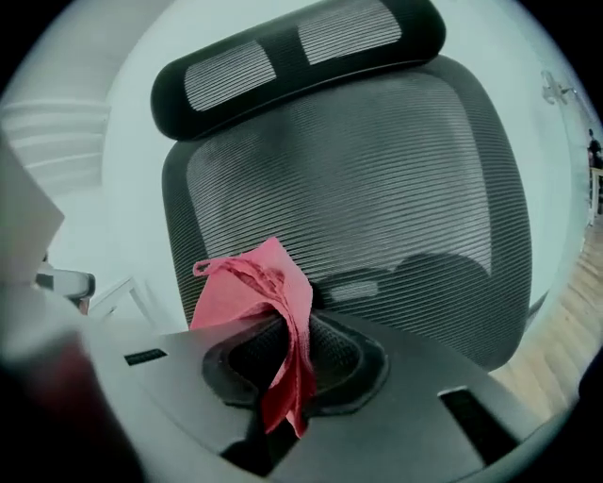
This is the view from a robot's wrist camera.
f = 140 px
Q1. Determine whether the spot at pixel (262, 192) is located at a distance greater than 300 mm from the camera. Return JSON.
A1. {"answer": false}

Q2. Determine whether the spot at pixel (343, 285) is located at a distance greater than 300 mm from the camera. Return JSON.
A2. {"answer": false}

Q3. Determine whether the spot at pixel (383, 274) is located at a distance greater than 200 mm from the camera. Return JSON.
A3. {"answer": false}

